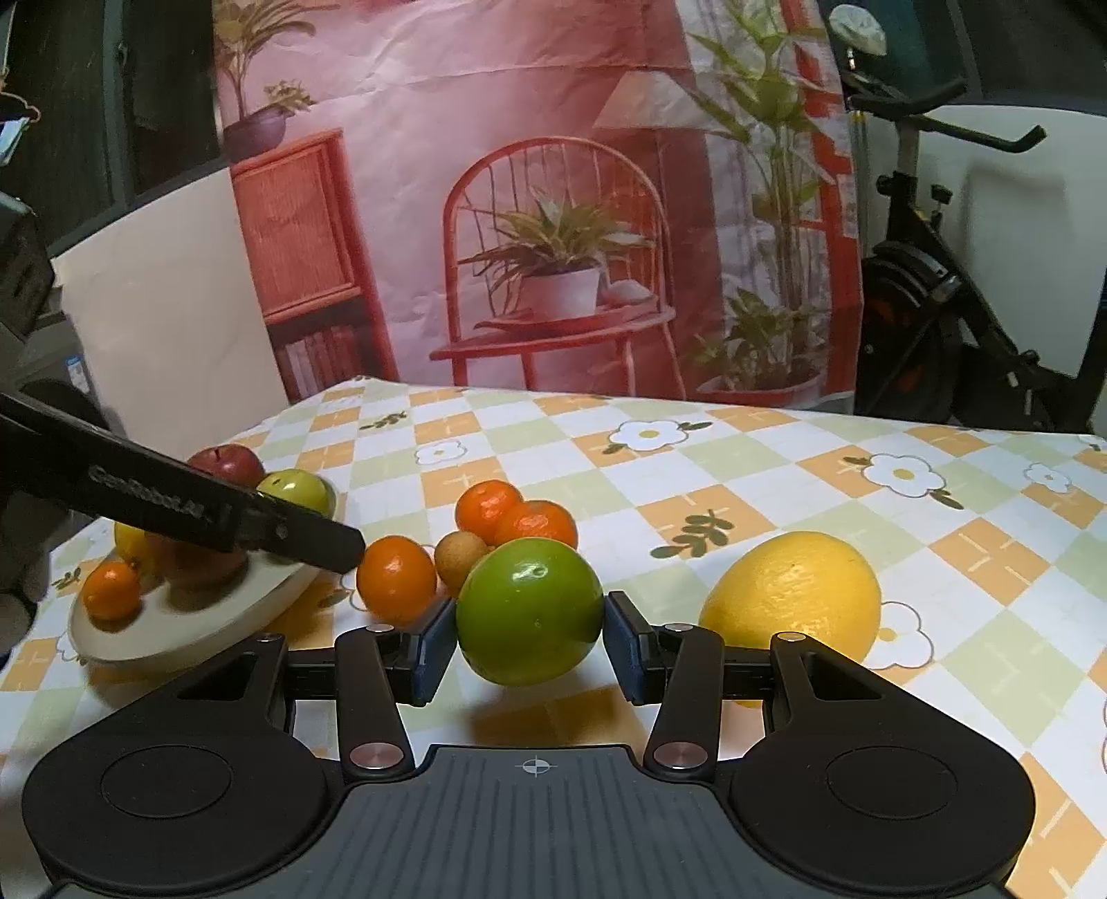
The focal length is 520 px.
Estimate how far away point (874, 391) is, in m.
1.081
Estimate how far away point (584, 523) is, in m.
0.274
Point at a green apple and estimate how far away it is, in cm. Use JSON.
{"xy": [528, 609], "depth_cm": 12.7}
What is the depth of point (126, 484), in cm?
10.1
